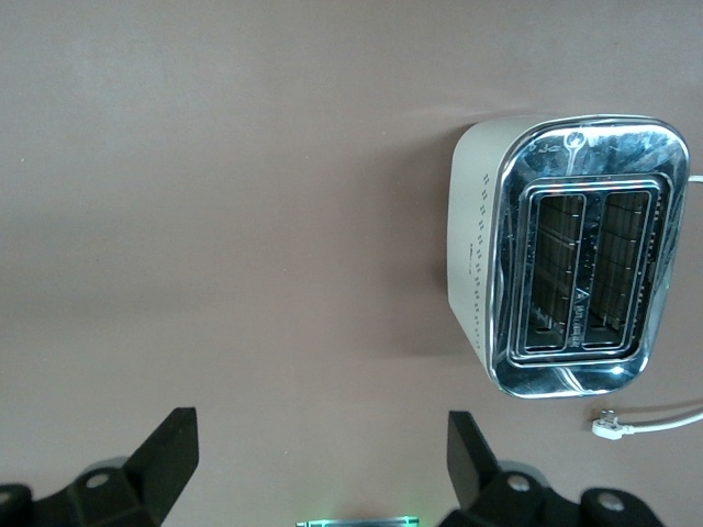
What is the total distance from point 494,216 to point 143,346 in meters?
0.47

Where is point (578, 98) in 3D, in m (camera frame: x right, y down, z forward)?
(0.252, -0.188, 0.473)

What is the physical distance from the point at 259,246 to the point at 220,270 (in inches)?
2.36

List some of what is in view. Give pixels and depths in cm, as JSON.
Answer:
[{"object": "toaster", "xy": [571, 269], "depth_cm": 35.4}]

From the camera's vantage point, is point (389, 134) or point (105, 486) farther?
point (389, 134)

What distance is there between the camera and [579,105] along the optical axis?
476mm

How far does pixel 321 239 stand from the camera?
51.9cm

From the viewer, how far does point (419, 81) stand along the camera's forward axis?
46.3 centimetres

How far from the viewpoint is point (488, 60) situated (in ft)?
1.50

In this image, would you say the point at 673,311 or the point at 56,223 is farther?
the point at 673,311

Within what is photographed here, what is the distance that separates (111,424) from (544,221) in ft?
2.04

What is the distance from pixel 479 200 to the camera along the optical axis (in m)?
0.37

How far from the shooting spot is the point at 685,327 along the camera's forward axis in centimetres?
57.5

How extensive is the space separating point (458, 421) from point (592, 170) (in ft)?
0.87

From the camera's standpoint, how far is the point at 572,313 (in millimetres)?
365

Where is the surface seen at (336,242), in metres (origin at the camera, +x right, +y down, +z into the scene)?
(-0.021, -0.028, 0.520)

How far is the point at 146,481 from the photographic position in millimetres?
114

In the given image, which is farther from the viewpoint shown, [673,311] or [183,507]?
[183,507]
